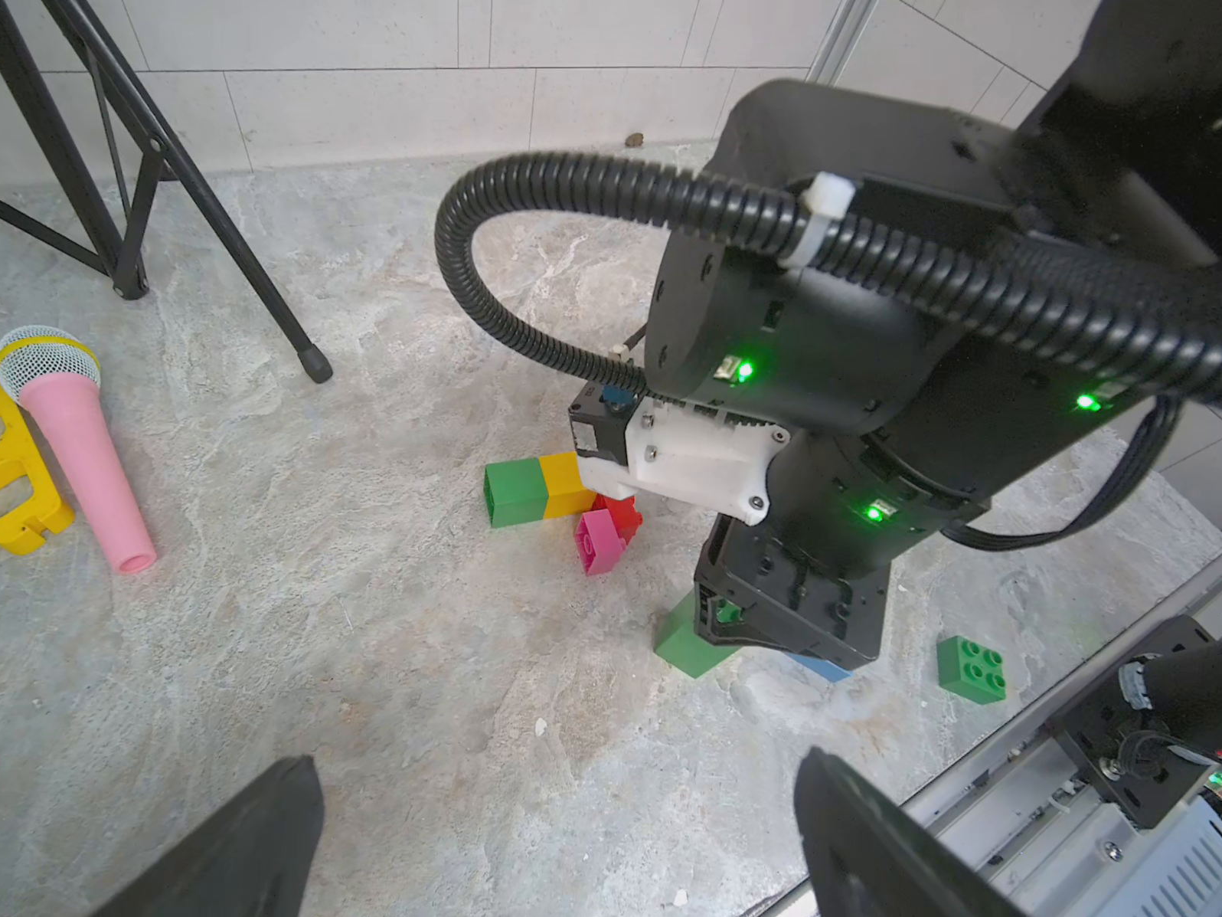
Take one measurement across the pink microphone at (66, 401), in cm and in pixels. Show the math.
Actual size ≈ 15.7 cm
Edge pixels: (21, 327), (151, 541)
Size in pixels = √((151 - 21)² + (541 - 327)²) = 250 px
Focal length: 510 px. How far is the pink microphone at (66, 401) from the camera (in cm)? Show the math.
Depth = focal length · actual size / size in pixels = 510 · 15.7 / 250 = 32.0 cm
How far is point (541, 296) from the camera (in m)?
0.49
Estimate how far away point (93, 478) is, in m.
0.31
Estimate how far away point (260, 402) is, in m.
0.38
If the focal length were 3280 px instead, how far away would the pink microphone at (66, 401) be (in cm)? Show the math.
Depth = focal length · actual size / size in pixels = 3280 · 15.7 / 250 = 206.0 cm
